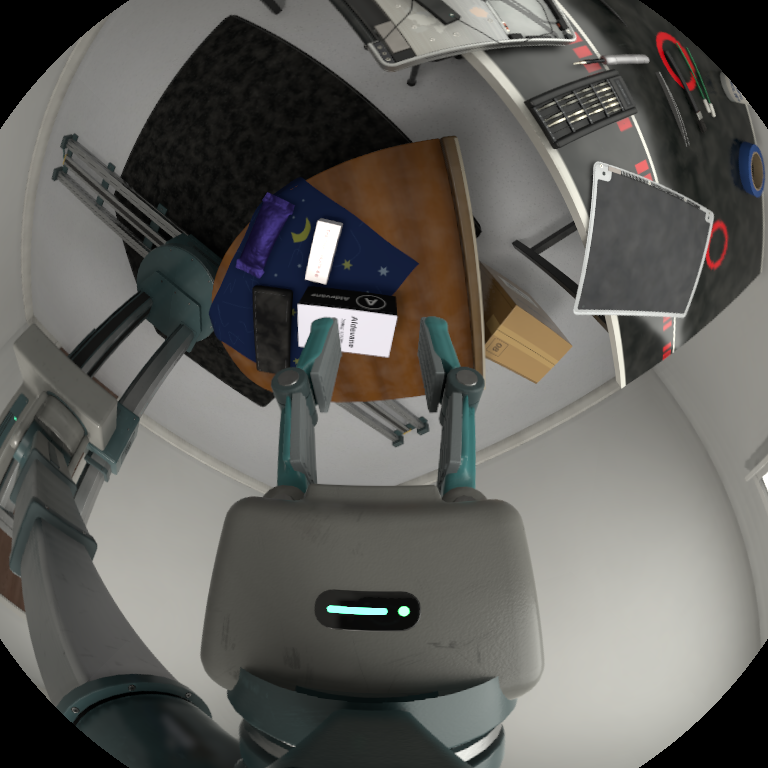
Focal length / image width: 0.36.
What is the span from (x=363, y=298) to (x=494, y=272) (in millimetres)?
674

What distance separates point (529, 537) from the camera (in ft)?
4.310

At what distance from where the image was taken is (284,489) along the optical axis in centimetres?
6.9

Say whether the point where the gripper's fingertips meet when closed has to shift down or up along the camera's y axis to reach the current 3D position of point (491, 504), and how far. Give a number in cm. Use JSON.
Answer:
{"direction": "down", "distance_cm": 4.3}

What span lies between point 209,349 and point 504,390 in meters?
1.668

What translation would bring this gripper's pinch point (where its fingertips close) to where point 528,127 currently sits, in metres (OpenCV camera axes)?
(0.161, -0.265, 0.045)

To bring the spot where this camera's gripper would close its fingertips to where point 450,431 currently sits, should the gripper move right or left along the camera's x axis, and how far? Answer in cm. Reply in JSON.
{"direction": "right", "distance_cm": 2.4}

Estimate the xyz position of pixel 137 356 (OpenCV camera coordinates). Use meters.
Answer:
(-1.615, -0.180, 1.309)

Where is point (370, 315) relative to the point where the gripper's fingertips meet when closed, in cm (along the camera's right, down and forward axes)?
(-2.3, -11.2, 37.3)

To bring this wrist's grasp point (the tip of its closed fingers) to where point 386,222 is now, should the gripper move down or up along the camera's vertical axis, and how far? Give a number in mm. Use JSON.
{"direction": "up", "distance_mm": 288}

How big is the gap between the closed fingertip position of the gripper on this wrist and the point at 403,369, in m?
0.583

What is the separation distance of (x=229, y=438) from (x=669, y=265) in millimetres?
2391

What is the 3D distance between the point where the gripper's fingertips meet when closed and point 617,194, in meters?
0.377

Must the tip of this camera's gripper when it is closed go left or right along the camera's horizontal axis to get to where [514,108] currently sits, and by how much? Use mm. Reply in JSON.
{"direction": "right", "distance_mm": 143}

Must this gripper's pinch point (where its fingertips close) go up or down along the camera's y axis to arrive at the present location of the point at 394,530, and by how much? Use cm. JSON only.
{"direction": "down", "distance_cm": 4.5}

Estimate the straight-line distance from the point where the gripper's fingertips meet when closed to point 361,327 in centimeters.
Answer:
40.4

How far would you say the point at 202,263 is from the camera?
756mm

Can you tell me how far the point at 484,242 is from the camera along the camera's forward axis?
0.941 meters

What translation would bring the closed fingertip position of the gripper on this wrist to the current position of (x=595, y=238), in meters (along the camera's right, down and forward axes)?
(0.275, -0.172, 0.115)

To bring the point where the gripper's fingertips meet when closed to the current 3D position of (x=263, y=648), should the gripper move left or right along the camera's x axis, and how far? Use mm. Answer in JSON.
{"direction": "left", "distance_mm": 19}
